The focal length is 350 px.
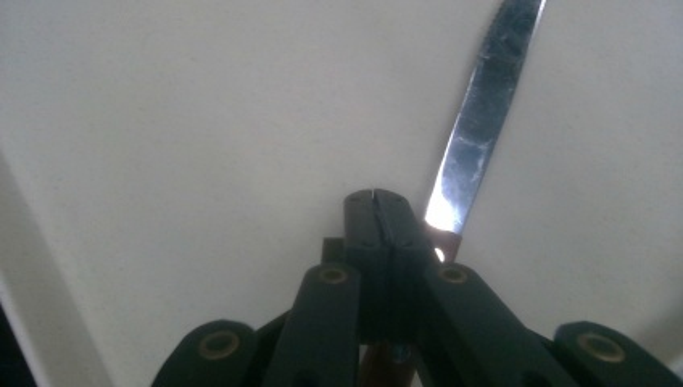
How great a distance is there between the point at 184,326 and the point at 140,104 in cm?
8.0

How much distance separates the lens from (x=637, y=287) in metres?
0.113

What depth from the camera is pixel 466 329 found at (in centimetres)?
5.7

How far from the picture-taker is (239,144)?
0.124 metres

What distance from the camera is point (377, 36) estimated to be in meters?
0.130

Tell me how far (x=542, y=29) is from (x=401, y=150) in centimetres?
7.0

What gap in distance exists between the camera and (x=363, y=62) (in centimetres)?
12.8

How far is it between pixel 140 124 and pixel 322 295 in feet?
0.333

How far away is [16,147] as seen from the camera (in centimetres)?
12.5

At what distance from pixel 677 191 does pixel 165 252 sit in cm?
17.4

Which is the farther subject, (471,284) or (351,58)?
(351,58)

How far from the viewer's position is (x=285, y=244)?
0.118 metres

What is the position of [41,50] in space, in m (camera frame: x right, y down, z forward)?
(-0.113, -0.054, 0.131)

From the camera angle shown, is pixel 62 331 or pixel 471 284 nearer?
pixel 471 284

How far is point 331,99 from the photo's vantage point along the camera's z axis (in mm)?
126

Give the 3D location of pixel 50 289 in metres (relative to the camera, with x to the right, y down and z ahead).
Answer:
(-0.097, 0.032, 0.117)

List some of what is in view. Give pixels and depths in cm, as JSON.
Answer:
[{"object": "knife", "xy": [482, 121], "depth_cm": 12.3}]
